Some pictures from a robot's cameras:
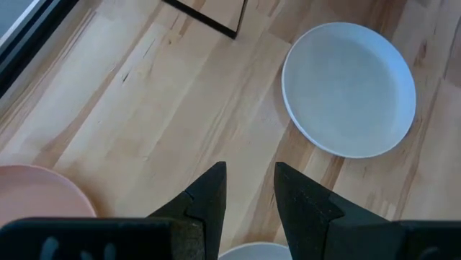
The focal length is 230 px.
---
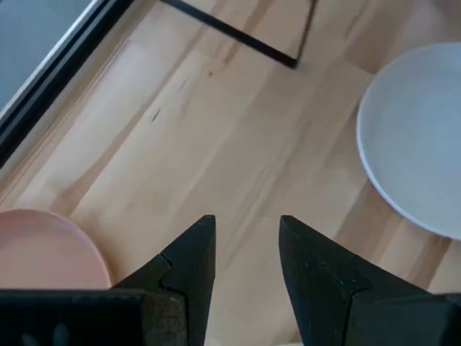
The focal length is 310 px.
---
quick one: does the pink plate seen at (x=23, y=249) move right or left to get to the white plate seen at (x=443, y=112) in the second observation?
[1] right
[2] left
1
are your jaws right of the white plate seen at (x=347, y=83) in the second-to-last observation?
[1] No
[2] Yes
1
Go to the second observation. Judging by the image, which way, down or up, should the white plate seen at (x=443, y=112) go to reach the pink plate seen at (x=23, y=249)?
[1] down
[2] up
1
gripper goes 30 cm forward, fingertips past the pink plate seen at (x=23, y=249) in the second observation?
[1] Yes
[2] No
1
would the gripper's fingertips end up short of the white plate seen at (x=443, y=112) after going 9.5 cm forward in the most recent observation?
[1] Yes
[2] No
1
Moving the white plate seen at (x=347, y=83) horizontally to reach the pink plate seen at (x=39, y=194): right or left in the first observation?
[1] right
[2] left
2
